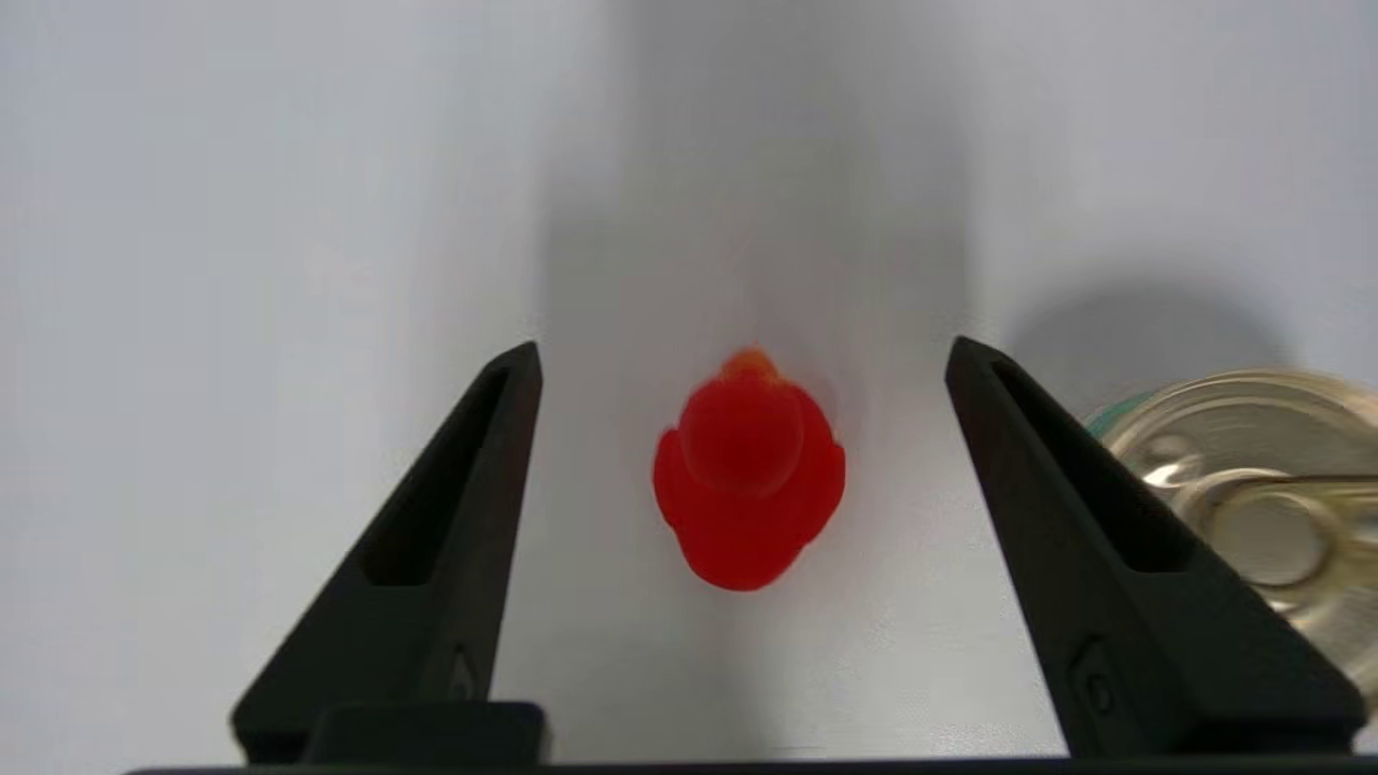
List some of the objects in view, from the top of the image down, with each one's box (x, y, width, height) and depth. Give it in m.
- red rubber duck: [653, 348, 192, 243]; 0.153 m
- metal tin can: [1089, 370, 289, 339]; 0.129 m

